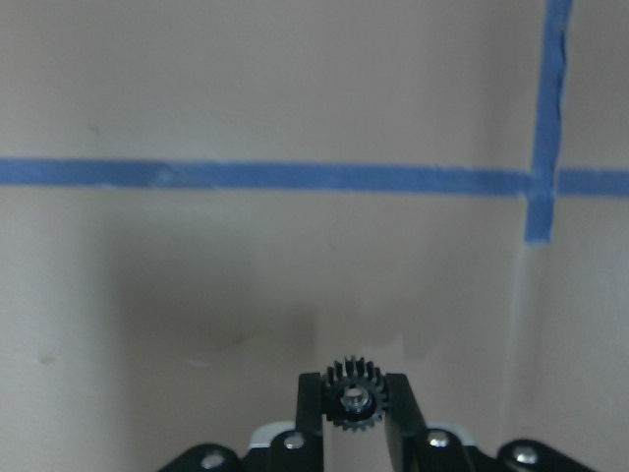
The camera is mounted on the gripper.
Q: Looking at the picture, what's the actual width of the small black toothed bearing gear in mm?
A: 20mm
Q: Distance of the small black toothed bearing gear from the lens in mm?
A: 148mm
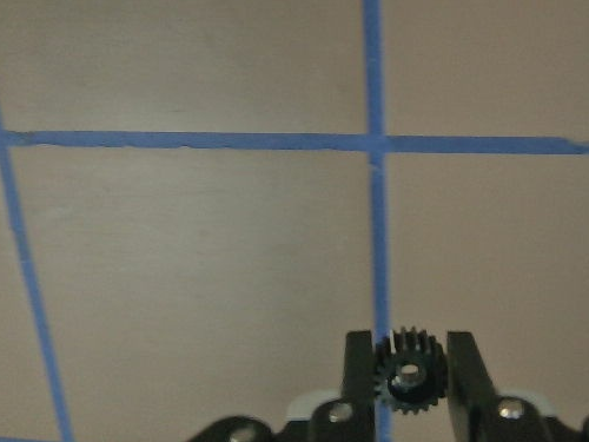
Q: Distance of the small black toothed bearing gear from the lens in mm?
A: 141mm
